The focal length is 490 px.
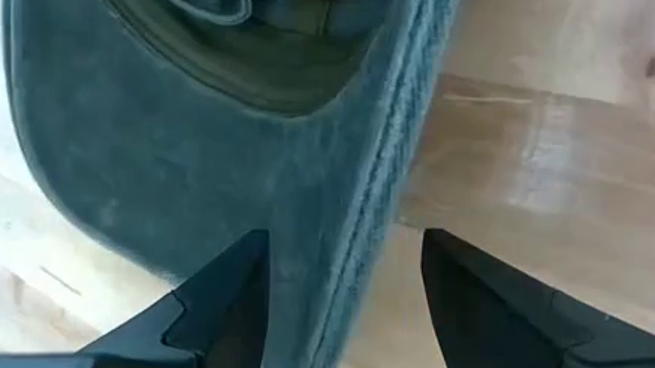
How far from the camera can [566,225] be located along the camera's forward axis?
0.12 m

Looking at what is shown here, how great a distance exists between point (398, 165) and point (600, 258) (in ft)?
0.18

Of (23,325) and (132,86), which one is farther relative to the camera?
(23,325)

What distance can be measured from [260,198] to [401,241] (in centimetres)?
4.7

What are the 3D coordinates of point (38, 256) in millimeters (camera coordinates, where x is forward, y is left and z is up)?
(233, 142, -36)

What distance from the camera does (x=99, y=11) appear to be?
0.526 ft

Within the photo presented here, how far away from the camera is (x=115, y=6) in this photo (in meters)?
0.16

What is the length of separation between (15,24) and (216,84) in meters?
0.07

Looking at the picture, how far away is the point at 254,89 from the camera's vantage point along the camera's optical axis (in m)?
0.15

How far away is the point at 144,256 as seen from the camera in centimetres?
18.1

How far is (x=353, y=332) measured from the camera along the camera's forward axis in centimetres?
15.2

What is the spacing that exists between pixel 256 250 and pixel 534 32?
3.43 inches

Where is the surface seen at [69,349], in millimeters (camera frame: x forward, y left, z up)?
(224, 121, -78)

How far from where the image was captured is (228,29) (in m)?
0.16

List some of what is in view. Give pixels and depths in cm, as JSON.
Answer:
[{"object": "dark green hat", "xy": [208, 100], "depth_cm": 16.2}]

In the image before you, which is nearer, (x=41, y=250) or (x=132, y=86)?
(x=132, y=86)

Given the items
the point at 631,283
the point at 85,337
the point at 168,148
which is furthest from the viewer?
the point at 85,337

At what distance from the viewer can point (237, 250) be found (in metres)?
0.09
